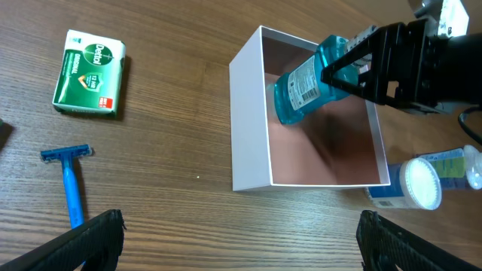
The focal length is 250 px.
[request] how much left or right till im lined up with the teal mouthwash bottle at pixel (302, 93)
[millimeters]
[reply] right 82
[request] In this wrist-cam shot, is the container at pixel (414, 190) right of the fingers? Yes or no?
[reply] yes
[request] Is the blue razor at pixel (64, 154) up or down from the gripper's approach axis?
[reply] down
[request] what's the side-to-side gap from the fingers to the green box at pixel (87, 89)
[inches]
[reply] left 6.2
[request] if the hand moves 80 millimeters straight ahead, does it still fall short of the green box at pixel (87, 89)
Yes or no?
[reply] yes
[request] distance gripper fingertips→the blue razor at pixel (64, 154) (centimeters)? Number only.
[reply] 22.4
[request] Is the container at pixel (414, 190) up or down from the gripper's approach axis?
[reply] down
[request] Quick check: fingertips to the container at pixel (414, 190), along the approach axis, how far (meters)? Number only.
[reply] 0.220
